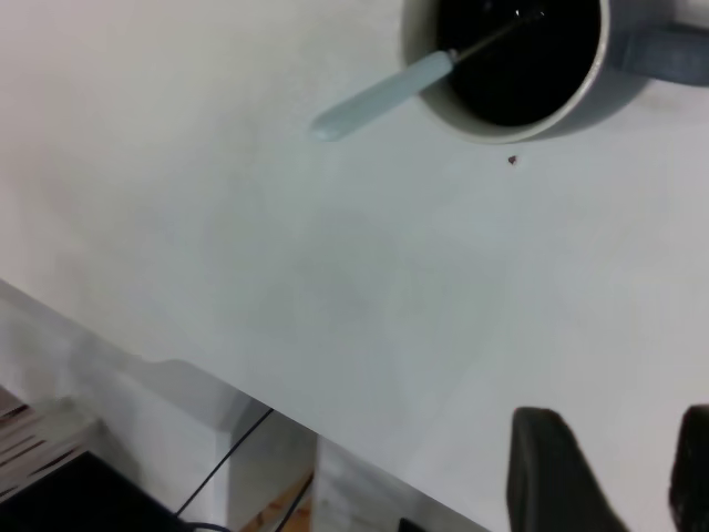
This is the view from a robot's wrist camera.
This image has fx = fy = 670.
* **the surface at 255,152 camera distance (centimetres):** 45
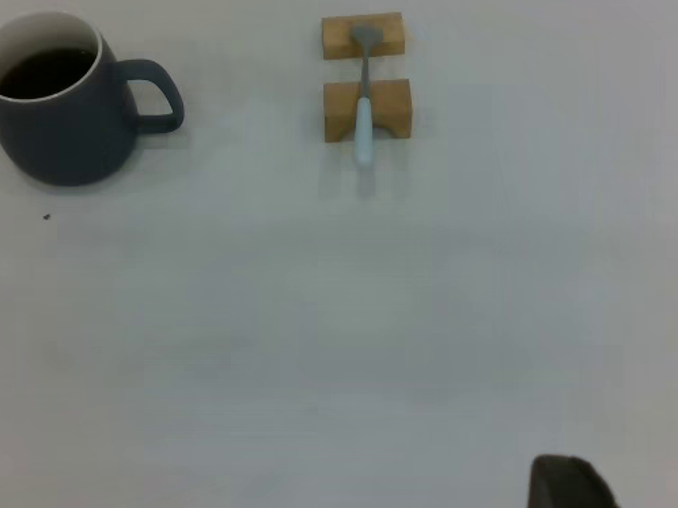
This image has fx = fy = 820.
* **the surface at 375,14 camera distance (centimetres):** 64
